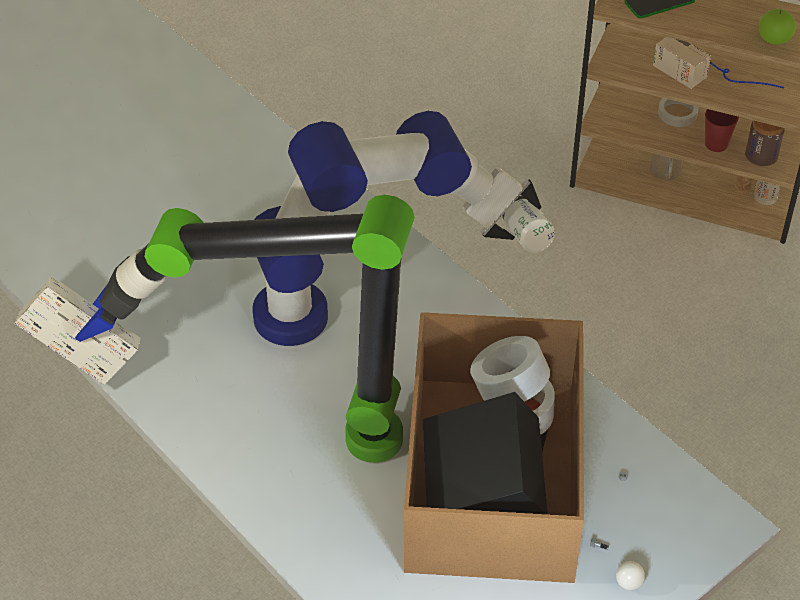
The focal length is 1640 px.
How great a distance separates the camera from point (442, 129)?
2726 millimetres

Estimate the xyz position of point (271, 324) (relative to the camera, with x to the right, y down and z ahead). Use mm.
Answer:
(-218, 42, 2782)

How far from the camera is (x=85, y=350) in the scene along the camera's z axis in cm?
263.2

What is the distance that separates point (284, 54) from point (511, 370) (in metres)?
2.241

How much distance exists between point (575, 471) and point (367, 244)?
0.525 m

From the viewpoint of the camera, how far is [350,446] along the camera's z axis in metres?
2.628

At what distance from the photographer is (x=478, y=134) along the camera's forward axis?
4.421 meters

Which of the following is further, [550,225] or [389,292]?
[550,225]

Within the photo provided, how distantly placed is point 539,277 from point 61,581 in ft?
4.538

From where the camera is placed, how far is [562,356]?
8.754 ft

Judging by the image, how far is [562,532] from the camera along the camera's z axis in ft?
7.823

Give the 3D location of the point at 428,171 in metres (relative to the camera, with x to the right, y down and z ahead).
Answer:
(0.047, -0.212, 2.701)

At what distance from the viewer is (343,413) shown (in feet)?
8.857

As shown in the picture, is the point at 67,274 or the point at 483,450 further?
the point at 67,274

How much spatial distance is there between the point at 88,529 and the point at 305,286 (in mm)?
1150

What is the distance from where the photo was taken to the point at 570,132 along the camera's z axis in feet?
14.519

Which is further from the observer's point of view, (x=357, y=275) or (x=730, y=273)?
(x=730, y=273)
